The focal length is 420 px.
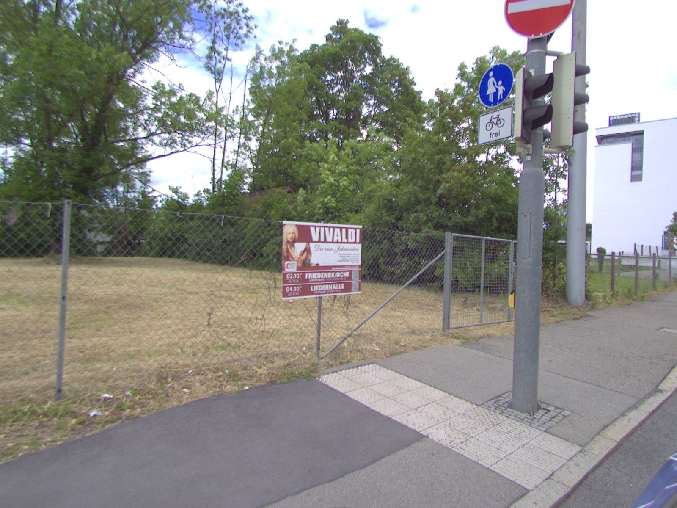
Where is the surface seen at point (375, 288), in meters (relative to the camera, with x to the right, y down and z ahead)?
(0.95, 0.84, 10.82)

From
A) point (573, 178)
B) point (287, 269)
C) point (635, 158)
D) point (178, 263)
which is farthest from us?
point (635, 158)

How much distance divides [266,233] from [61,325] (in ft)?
38.9

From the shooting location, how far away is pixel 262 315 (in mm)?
7231

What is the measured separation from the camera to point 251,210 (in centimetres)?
1913

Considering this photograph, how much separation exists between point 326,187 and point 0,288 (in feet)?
31.9

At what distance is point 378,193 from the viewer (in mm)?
12050

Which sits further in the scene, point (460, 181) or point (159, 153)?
point (159, 153)

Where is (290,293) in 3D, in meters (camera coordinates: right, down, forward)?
(-0.53, 0.43, 4.73)

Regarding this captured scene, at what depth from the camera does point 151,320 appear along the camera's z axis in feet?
21.7

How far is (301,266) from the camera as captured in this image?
481 centimetres

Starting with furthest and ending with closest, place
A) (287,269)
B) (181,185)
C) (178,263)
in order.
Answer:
(181,185) → (178,263) → (287,269)

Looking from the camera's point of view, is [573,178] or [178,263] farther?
[178,263]

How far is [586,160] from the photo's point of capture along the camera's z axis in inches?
375

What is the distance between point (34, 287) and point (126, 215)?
24.9 m

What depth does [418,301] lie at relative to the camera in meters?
9.60

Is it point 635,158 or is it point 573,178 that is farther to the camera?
point 635,158

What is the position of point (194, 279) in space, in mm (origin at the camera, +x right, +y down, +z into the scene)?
(-3743, 639, 11015)

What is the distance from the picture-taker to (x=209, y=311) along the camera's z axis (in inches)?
289

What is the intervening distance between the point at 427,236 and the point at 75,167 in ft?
43.8

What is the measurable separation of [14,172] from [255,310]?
14243 millimetres

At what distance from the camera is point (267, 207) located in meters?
16.9

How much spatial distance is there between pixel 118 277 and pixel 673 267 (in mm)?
18933
